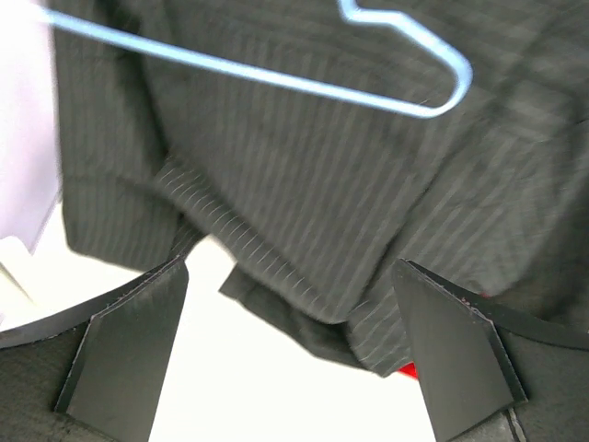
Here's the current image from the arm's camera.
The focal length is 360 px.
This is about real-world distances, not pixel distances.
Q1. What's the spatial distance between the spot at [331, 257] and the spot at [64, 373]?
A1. 9.5 inches

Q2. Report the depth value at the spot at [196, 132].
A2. 14.5 inches

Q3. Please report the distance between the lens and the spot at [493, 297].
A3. 12.8 inches

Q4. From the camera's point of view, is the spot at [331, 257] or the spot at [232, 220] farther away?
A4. the spot at [232, 220]

